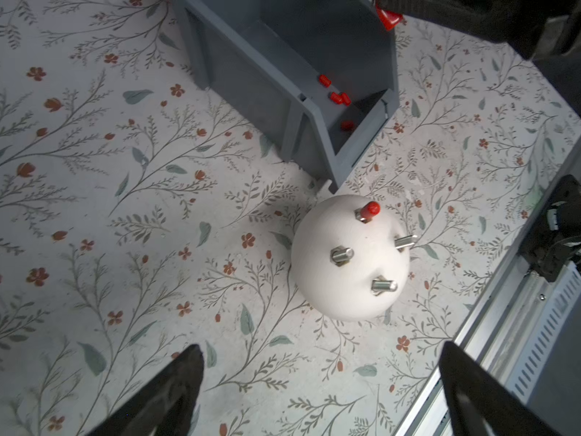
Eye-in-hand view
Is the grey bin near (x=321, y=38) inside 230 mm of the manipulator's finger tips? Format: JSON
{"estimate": false}

